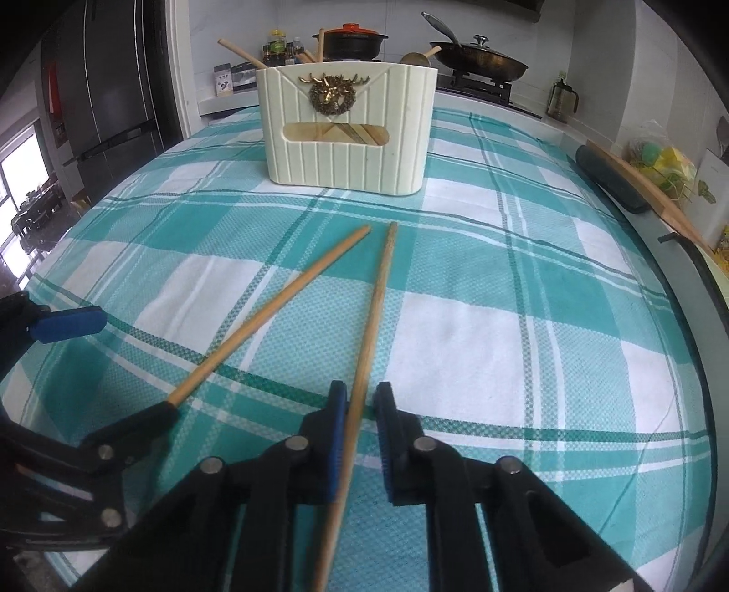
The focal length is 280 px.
<question>depth of the spot at [178, 153]
Measure in inches. Just the number.</question>
<answer>14.7</answer>
<question>Roughly how far is the spot at [317, 144] from the spot at [294, 446] in the actual scene (inches)? Just the number.</question>
<answer>9.2</answer>
<question>Given the spot at [550, 482] and the spot at [317, 144], return the one farther from the camera.</question>
<answer>spot at [317, 144]</answer>
